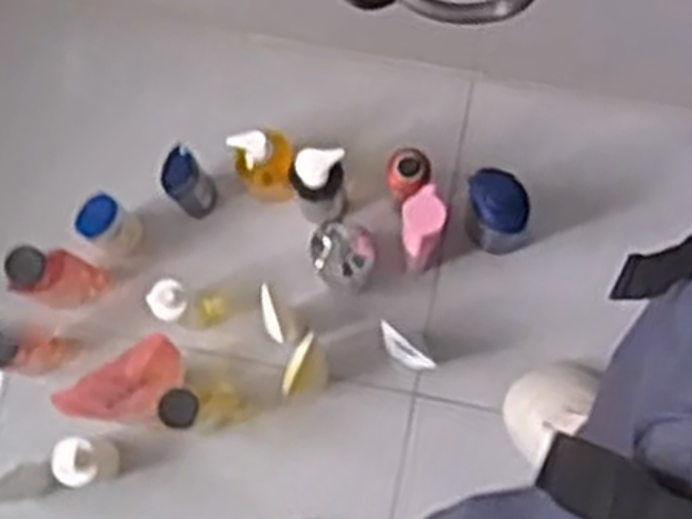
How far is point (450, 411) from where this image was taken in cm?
144.6

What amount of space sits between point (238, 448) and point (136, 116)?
430 mm

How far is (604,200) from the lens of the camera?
4.614 ft

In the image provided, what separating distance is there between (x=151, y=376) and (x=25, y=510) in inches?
9.94

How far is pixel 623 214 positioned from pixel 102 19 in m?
0.682

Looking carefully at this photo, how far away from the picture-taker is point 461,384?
144.5 centimetres

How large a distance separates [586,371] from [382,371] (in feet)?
0.768

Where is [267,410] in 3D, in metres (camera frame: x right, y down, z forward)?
(-0.092, 0.177, 1.434)

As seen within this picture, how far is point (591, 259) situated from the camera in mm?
1416

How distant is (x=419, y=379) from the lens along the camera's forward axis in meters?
1.447

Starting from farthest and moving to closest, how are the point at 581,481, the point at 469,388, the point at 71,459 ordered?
the point at 469,388
the point at 71,459
the point at 581,481

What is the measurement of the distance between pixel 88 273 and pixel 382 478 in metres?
0.421

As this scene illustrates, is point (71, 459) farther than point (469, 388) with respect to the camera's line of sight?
No

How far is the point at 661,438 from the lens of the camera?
0.465 metres

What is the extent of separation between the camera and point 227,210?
58.17 inches

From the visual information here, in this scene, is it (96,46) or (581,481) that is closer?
(581,481)

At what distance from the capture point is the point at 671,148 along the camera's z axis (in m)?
1.446

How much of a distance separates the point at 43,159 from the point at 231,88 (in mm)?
257

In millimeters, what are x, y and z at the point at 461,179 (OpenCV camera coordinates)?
(134, -93, 1419)

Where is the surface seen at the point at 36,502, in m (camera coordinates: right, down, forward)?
(-0.360, 0.283, 1.419)

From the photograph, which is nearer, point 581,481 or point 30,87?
point 581,481

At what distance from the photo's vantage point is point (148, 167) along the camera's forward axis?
1.494 metres

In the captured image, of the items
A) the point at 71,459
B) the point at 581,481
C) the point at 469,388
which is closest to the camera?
the point at 581,481
